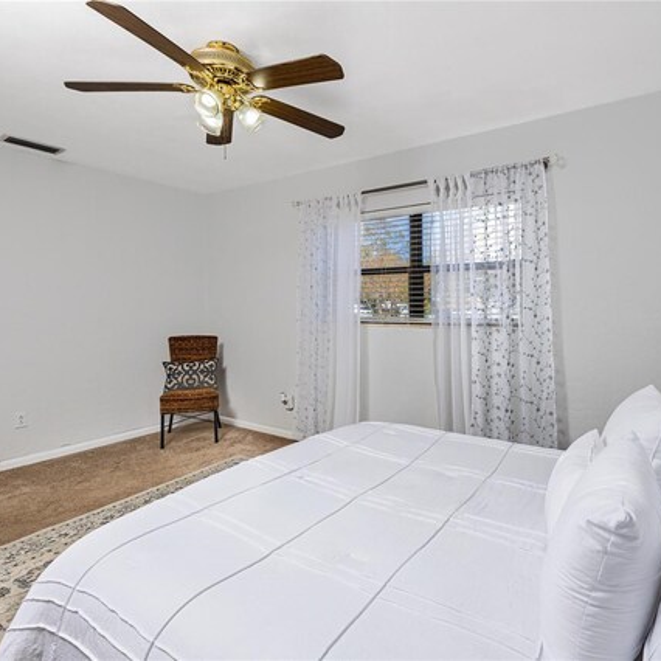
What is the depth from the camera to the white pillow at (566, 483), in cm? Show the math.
Edges: (597, 429), (545, 519)
True span parallel to the image plane ≈ 31.6 cm
Apparent span = √((597 − 545)² + (519 − 429)²) = 104 px
Focal length ≈ 420 px
Depth = focal length × true span ÷ apparent span = 420 × 31.6 ÷ 104 = 127.6 cm
